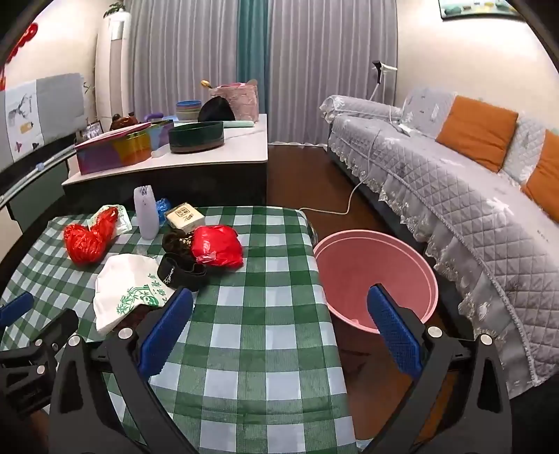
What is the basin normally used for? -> Holding water for washing
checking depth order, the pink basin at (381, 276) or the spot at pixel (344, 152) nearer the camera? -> The pink basin at (381, 276) is nearer.
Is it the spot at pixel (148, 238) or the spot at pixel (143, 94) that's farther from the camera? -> The spot at pixel (143, 94) is the farther one.
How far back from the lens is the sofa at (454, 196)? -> The depth is 17.7 inches.
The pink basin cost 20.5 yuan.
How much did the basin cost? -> 20.5 yuan
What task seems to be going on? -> The grippers seem to be getting ready to handle or tidy the items on the table.
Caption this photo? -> A robot gripper's view of a cluttered table with a checked cloth beside a long quilted seat.
